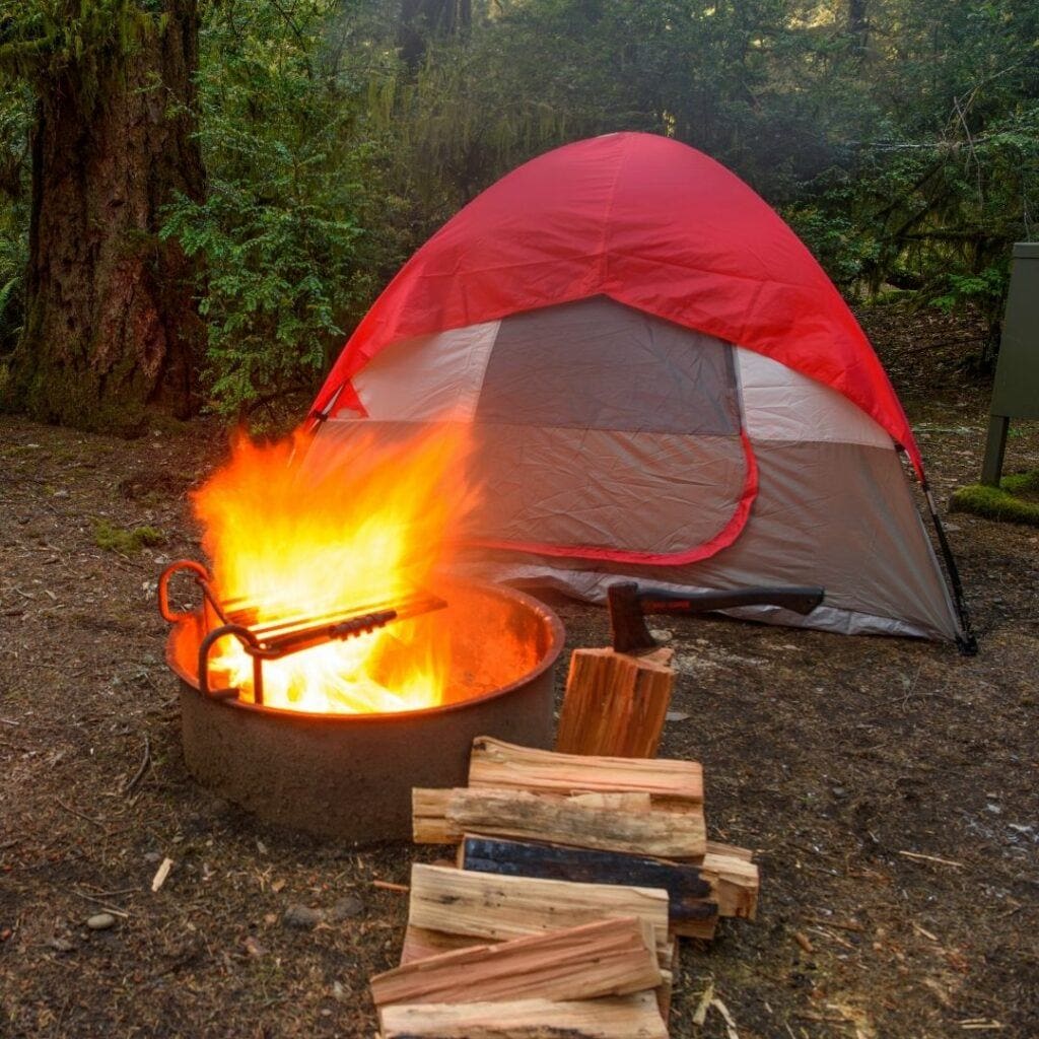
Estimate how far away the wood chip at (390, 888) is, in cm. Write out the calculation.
Endpoints: (371, 883), (409, 890)
Actual size ≈ 10.1 cm
Size in the image = √((409 - 371)² + (890 - 883)²) = 39 px
Focal length ≈ 950 px
Distance from the camera = focal length × actual size / size in the image = 950 × 10.1 / 39 = 246.0 cm
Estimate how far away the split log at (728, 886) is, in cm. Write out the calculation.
Endpoints: (730, 845), (730, 918)
Actual size ≈ 17.9 cm
Size in the image = 918 - 845 = 73 px
Distance from the camera = focal length × actual size / size in the image = 950 × 17.9 / 73 = 232.9 cm
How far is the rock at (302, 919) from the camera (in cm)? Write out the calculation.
Endpoints: (283, 914), (322, 921)
Actual size ≈ 9.9 cm
Size in the image = √((322 - 283)² + (921 - 914)²) = 40 px
Distance from the camera = focal length × actual size / size in the image = 950 × 9.9 / 40 = 235.1 cm
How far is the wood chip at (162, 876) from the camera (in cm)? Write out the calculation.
Endpoints: (171, 858), (152, 891)
Actual size ≈ 10.1 cm
Size in the image = √((171 - 152)² + (891 - 858)²) = 38 px
Distance from the camera = focal length × actual size / size in the image = 950 × 10.1 / 38 = 252.5 cm
